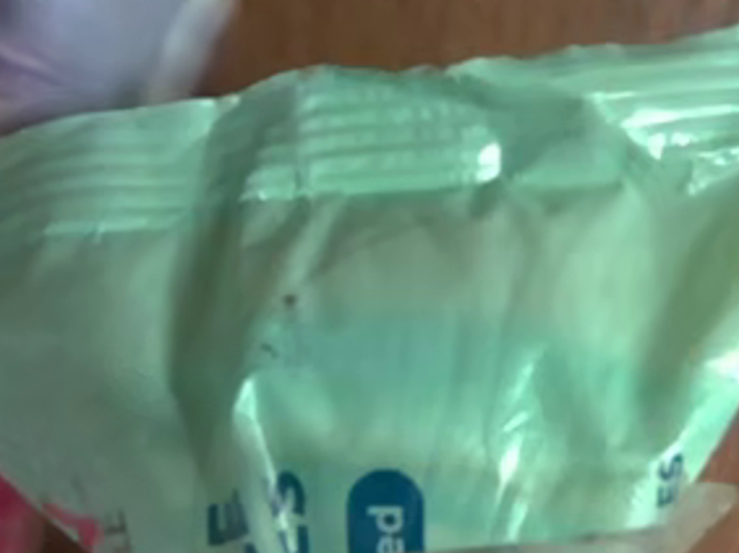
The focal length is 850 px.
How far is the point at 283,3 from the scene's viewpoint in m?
0.126

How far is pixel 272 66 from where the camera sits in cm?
12.8

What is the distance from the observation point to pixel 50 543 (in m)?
0.151

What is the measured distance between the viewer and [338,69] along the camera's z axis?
12.7cm

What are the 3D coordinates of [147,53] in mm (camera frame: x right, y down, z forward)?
(-33, -34, 131)

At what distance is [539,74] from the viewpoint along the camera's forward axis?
12.6cm

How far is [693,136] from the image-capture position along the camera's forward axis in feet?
0.418

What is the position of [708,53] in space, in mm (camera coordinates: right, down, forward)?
(51, -33, 124)

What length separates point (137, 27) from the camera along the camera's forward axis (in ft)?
0.430

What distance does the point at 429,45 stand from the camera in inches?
4.96

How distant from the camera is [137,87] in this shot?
0.433 feet
